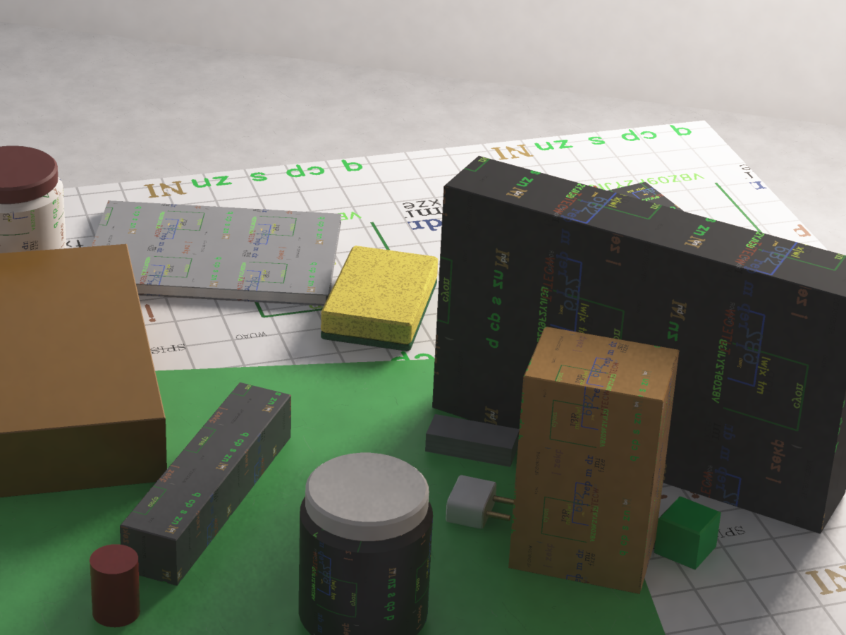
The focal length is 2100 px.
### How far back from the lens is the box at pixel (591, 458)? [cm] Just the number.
136

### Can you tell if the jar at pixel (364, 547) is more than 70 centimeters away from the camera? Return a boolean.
true

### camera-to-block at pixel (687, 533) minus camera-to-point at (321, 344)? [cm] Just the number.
-24

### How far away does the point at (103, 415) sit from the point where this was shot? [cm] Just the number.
147

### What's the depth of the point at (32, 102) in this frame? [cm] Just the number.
396

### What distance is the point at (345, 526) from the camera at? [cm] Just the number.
129

